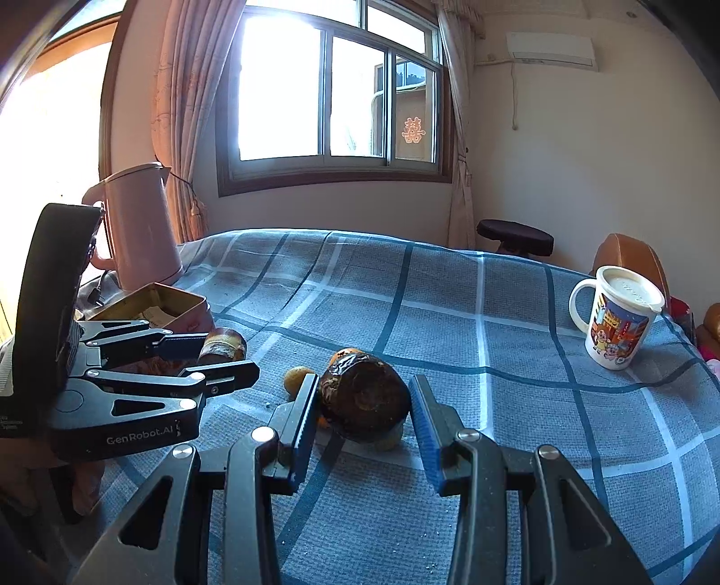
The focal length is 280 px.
How wide must the gripper open to fit around the dark wrinkled fruit located at column 363, row 394?
=> about 3.4 centimetres
Would you say the pink kettle located at column 143, row 250 or the dark wrinkled fruit located at column 363, row 394 is farther from the camera?
=> the pink kettle
